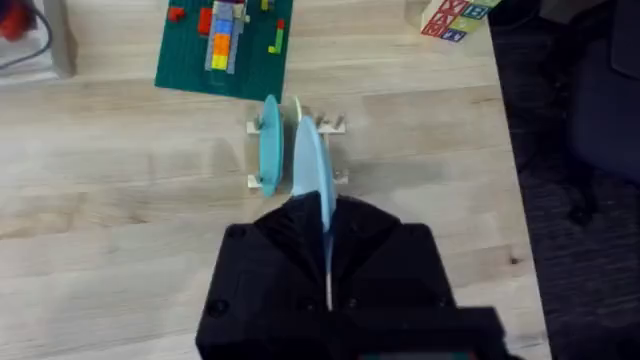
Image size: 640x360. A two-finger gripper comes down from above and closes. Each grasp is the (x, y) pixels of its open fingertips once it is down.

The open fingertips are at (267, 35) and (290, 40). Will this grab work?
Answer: Yes

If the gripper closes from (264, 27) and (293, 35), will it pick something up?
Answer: Yes

